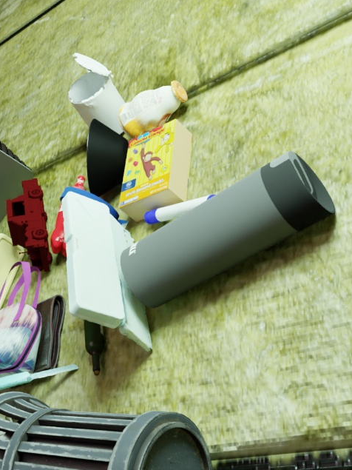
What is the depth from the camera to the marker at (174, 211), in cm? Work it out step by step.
Edges: (144, 215), (214, 196)
Real size across the line of sight ≈ 9.5 cm
Size in the image = √((214 - 144)² + (215 - 196)²) = 73 px
Focal length ≈ 680 px
Depth = focal length · real size / size in the image = 680 · 9.5 / 73 = 88.5 cm
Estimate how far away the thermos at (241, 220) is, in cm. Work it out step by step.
Edges: (124, 281), (318, 178)
Real size across the line of sight ≈ 25.4 cm
Size in the image = √((318 - 124)² + (281 - 178)²) = 220 px
Depth = focal length · real size / size in the image = 680 · 25.4 / 220 = 78.5 cm
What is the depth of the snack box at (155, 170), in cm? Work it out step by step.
Edges: (176, 119), (135, 221)
Real size across the line of sight ≈ 15.7 cm
Size in the image = √((176 - 135)² + (221 - 119)²) = 110 px
Depth = focal length · real size / size in the image = 680 · 15.7 / 110 = 97.1 cm
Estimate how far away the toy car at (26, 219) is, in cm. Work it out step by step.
Edges: (31, 178), (43, 272)
Real size across the line of sight ≈ 15.3 cm
Size in the image = √((43 - 31)² + (272 - 178)²) = 95 px
Depth = focal length · real size / size in the image = 680 · 15.3 / 95 = 109.5 cm
